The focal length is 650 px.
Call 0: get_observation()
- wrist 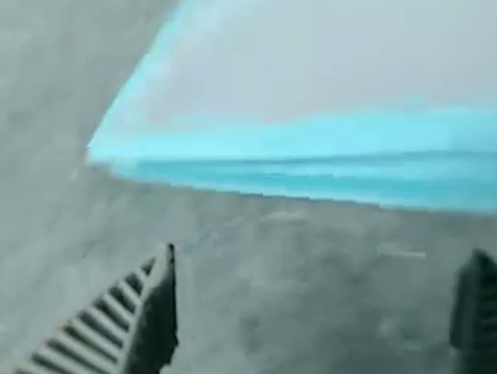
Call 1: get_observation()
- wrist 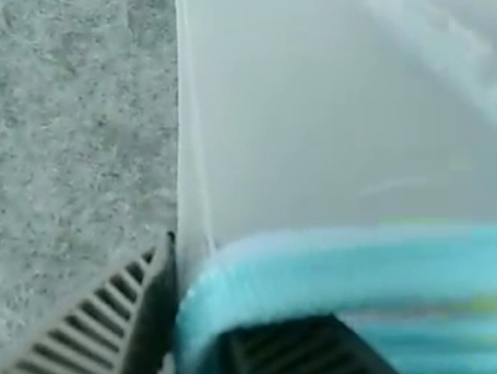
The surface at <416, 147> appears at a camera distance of 0.17 metres.
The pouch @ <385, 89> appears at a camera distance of 0.18 metres.
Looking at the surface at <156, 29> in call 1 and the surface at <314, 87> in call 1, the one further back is the surface at <156, 29> in call 1.
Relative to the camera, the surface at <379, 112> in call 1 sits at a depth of 0.18 metres.
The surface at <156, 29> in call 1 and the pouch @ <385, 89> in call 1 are 0.08 metres apart.
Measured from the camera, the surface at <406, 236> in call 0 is 0.21 metres away.
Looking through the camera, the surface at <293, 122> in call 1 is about 0.18 metres away.
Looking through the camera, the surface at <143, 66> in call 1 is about 0.22 metres away.
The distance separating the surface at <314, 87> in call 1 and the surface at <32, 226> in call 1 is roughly 0.10 metres.
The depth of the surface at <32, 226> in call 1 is 0.20 metres.
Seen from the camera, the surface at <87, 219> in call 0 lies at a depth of 0.25 metres.
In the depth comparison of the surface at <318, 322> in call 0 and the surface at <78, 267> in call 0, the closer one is the surface at <318, 322> in call 0.
